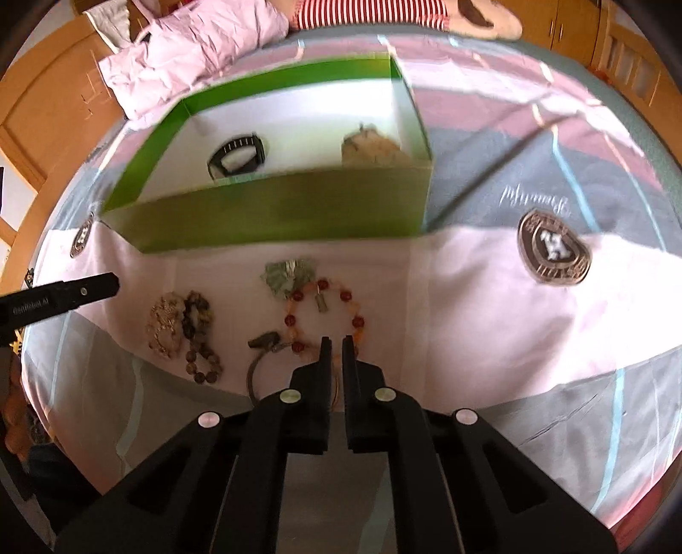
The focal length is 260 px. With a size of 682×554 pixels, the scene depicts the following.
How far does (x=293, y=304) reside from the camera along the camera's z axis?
17.9 centimetres

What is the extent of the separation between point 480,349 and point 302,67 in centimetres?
32.3

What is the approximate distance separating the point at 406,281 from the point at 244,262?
0.123 metres

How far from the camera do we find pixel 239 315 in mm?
181

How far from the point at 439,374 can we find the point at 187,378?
0.581ft

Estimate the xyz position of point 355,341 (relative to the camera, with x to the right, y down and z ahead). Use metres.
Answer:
(0.012, 0.040, 0.162)

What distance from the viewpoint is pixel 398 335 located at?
6.30 inches

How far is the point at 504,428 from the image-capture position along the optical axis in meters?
0.122

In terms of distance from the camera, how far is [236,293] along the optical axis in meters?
0.188

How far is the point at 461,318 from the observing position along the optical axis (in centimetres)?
15.8

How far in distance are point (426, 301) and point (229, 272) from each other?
0.149 meters

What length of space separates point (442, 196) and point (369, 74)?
175 mm

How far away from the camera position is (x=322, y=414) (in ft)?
0.232

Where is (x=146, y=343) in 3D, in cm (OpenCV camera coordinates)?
(-16.6, 5.7, 18.0)

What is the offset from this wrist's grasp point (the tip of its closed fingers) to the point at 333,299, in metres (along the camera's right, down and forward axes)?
(-0.003, -0.022, 0.047)

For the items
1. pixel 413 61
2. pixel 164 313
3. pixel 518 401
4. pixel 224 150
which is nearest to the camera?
pixel 518 401

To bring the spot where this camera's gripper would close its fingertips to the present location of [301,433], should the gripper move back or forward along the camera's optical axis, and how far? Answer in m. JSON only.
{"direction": "back", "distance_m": 0.065}

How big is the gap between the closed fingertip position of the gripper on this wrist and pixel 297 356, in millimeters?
45

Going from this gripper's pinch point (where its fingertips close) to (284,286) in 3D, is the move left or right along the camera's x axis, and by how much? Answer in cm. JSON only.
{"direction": "left", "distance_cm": 3.8}

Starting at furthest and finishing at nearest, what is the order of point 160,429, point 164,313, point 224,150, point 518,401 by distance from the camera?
1. point 224,150
2. point 164,313
3. point 160,429
4. point 518,401

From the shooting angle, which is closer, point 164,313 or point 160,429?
point 160,429

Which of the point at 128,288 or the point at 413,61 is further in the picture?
the point at 413,61

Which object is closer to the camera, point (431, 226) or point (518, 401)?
point (518, 401)

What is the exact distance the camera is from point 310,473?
0.129 metres

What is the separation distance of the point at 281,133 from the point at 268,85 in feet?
0.223

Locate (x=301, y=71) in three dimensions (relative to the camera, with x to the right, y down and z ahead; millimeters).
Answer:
(-40, -237, 230)

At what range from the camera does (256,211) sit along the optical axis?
167mm
